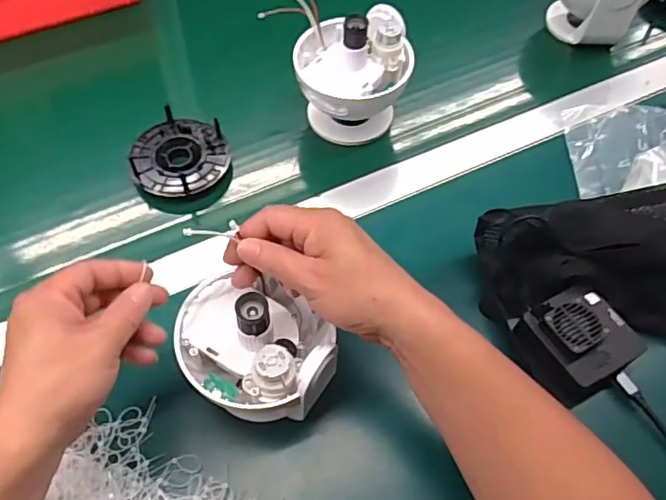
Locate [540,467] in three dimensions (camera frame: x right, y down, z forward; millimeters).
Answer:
(127, 134, 339)

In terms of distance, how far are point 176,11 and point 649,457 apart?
78.3 cm

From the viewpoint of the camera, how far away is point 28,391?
0.302m

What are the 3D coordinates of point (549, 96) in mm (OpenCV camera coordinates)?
(262, -183, 724)

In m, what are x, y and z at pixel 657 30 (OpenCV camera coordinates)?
(0.391, -0.261, 0.736)

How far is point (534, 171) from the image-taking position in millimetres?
579

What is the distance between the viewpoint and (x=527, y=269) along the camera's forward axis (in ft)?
1.594

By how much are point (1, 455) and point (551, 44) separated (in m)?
0.697

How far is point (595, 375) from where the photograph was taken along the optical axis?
0.443m

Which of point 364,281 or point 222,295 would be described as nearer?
point 364,281

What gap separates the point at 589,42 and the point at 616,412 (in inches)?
16.68

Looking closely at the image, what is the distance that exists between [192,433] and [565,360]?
0.306 m

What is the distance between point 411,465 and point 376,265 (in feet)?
0.624

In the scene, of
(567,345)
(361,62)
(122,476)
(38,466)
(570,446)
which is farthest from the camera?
(361,62)

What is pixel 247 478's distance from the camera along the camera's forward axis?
423mm

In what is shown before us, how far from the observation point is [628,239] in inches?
18.98

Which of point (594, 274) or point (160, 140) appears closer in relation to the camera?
point (594, 274)

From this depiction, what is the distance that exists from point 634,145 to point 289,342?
0.409 metres

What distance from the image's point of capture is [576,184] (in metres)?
0.581

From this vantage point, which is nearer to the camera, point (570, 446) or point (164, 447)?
point (570, 446)

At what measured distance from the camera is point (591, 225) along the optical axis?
0.503 m

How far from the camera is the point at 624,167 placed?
0.589 metres

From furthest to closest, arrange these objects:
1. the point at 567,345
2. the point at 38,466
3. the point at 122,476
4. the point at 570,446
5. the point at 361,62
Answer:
the point at 361,62
the point at 567,345
the point at 122,476
the point at 570,446
the point at 38,466
